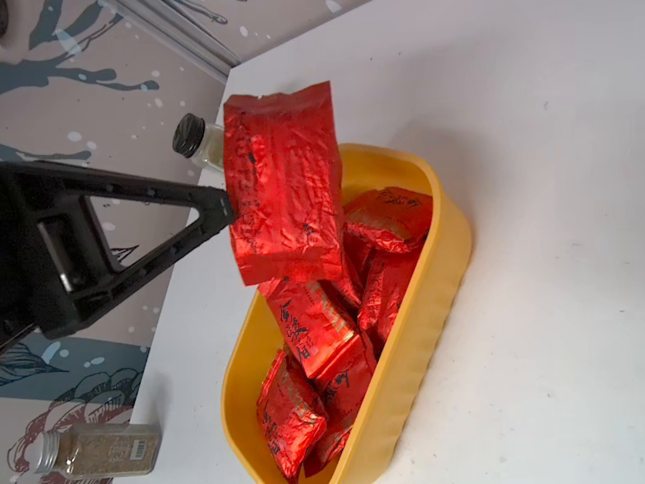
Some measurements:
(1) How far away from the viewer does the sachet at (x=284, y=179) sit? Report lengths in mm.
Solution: 226 mm.
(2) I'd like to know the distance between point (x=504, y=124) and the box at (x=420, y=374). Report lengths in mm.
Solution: 192 mm.
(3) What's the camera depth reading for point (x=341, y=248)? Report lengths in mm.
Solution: 228 mm.
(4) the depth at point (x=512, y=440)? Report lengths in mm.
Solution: 235 mm.
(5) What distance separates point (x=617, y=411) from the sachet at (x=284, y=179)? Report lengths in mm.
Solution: 215 mm.
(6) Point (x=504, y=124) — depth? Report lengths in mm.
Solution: 316 mm.
